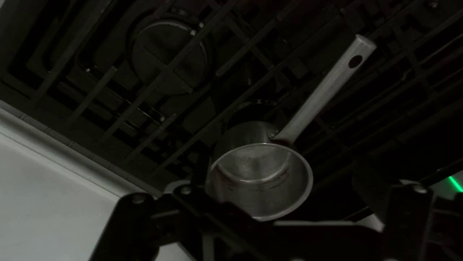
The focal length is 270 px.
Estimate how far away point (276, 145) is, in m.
0.336
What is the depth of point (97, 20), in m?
0.340
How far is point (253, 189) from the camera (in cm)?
46.4
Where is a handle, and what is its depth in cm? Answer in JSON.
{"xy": [362, 47], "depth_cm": 23.9}
